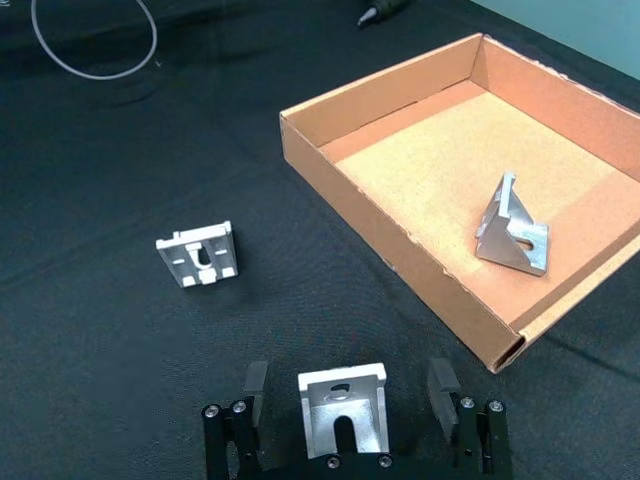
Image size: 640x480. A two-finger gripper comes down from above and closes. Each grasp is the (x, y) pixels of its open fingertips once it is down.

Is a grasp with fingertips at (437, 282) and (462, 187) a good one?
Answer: No

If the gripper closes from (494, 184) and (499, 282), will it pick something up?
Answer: Yes

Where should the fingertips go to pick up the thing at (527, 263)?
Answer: [[486, 284], [517, 183]]

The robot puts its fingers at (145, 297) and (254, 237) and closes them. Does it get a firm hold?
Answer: Yes

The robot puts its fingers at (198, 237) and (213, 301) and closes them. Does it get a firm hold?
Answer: Yes

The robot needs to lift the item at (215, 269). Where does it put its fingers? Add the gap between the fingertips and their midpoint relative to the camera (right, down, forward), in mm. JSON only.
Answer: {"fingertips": [[134, 285], [274, 253]], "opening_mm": 79, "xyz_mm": [-64, 16, 223]}

